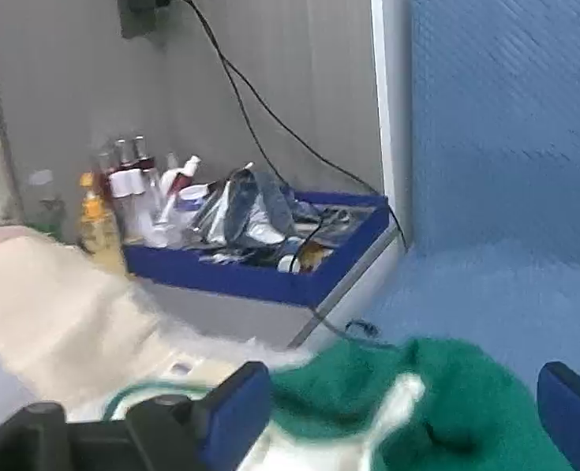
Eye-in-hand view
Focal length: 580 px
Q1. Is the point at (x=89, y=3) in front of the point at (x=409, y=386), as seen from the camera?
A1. No

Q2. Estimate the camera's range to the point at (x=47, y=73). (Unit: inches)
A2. 33.5 inches

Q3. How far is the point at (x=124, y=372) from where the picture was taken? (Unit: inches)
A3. 16.1 inches

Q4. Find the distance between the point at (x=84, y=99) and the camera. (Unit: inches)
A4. 36.4 inches

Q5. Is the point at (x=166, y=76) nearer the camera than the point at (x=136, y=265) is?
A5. No

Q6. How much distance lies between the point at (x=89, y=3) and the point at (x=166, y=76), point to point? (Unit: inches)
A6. 8.9 inches

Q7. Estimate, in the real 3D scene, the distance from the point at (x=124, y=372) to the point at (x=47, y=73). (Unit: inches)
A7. 24.5 inches

